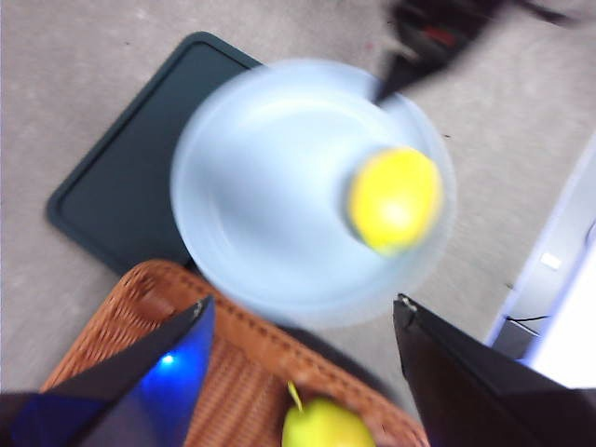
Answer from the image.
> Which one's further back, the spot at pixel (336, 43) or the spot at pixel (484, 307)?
It's the spot at pixel (336, 43).
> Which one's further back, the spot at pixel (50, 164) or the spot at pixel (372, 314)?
It's the spot at pixel (50, 164).
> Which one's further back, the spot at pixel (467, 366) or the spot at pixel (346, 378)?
It's the spot at pixel (346, 378).
